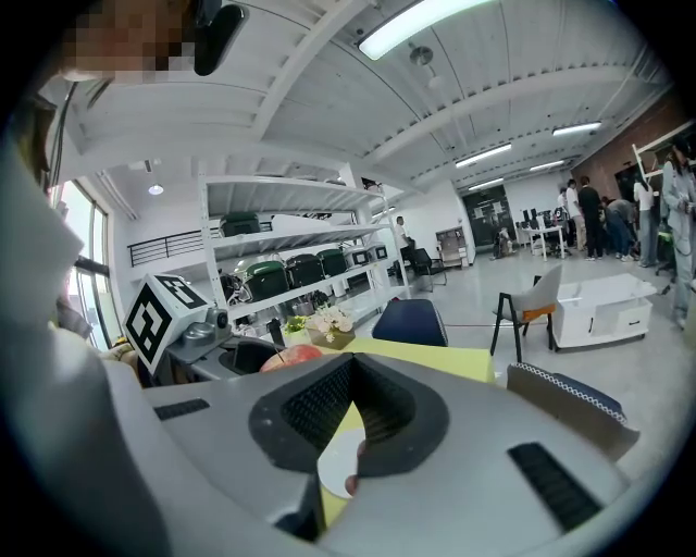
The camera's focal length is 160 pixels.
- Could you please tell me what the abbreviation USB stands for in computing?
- Universal Serial Bus.
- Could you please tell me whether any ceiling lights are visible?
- Yes, several are visible.
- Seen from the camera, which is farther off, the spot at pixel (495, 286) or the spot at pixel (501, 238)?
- The spot at pixel (501, 238)
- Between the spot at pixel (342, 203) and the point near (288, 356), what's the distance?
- 2.16 meters
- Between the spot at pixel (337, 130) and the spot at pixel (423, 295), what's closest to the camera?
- The spot at pixel (337, 130)
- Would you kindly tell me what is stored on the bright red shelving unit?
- The shelving unit is white, not red; it holds dark green and black containers, among other things.
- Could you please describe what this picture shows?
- A fisheye view past a grey gripper shows a table with a yellow surface in a bright, white-walled workspace, with shelves, chairs and a group of people in the background.
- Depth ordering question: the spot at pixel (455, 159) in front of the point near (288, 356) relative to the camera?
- No
